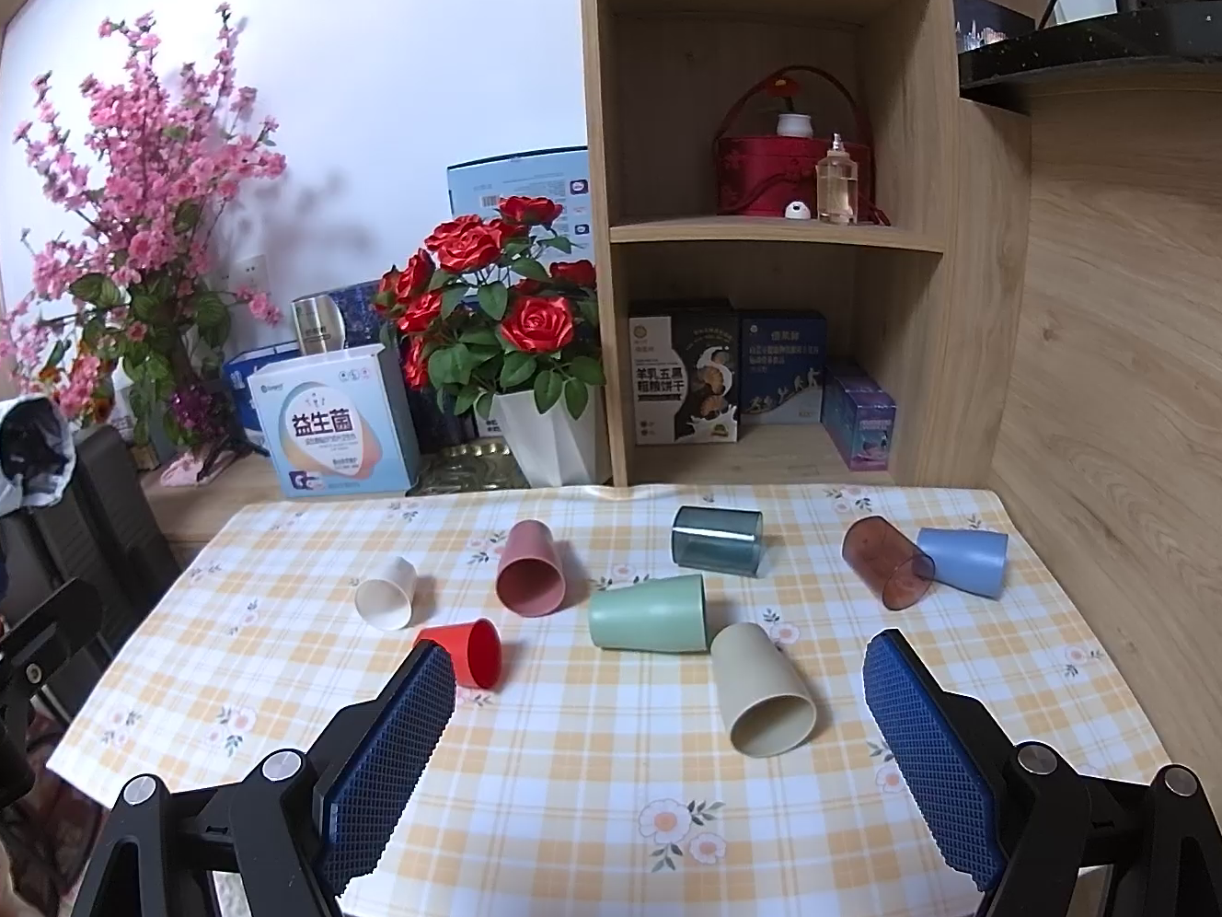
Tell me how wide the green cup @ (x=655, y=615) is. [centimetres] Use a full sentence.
Side to side, the width of the green cup @ (x=655, y=615) is about 6.4 cm.

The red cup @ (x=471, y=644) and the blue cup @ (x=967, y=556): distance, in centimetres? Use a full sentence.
A string stretched from the red cup @ (x=471, y=644) to the blue cup @ (x=967, y=556) would measure 49.9 cm.

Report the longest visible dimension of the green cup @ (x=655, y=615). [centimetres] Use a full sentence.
Taking its longest dimension, the green cup @ (x=655, y=615) measures about 10.4 cm.

